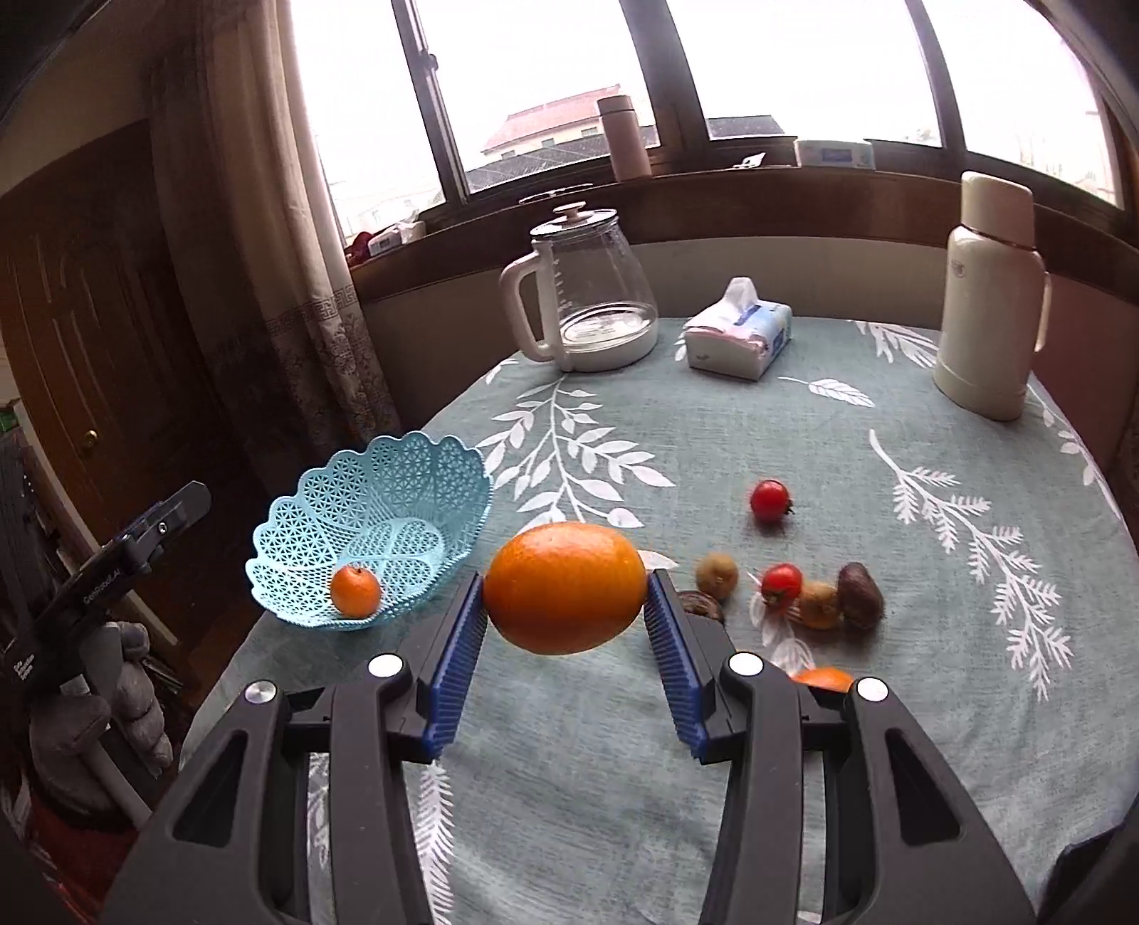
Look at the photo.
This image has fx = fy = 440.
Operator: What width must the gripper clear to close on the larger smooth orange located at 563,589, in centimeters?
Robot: roughly 4.2 centimeters
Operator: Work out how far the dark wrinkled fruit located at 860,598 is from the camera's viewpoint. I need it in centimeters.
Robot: Somewhere near 18.8 centimeters.
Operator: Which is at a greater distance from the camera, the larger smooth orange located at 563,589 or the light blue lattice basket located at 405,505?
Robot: The light blue lattice basket.
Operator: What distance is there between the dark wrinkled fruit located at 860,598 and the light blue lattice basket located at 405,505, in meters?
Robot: It comes to 0.366 meters.
